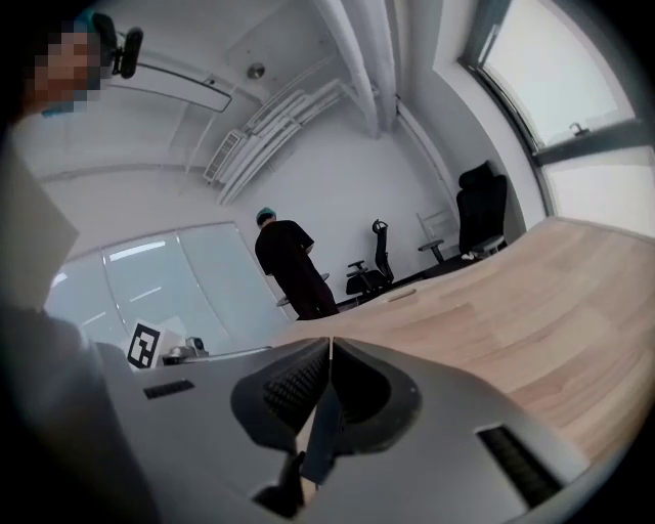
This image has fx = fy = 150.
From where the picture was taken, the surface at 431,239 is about 1.79 metres away.
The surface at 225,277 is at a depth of 2.09 metres.
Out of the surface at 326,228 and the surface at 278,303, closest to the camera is the surface at 278,303.
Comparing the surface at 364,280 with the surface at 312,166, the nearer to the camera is the surface at 364,280.
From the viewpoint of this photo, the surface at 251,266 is 2.58 metres away.
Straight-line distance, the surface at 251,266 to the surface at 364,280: 2.01 metres.
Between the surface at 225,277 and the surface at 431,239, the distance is 2.96 metres.
